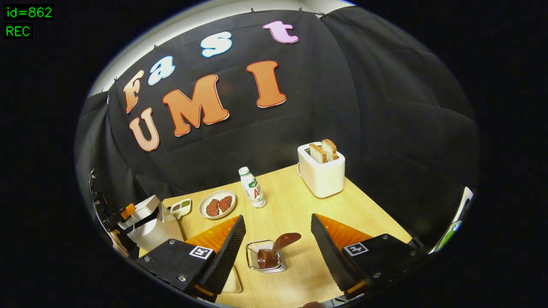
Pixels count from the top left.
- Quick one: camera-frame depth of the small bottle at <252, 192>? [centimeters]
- About 48.3 cm
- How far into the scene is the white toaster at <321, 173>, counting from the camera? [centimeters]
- About 41.1 cm
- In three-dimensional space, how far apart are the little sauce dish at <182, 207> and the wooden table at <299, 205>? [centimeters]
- About 63.2 cm
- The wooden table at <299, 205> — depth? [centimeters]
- About 47.0 cm
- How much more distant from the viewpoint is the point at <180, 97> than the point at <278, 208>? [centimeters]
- About 7.9 cm
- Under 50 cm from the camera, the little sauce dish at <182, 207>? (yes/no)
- No
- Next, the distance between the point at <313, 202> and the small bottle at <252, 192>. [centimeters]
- About 22.6 cm
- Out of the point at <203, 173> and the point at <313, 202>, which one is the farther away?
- The point at <203, 173>
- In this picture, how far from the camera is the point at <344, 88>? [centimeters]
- About 67.8 cm
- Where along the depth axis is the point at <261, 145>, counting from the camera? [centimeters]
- About 77.3 cm
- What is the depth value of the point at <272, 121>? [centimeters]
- About 72.4 cm
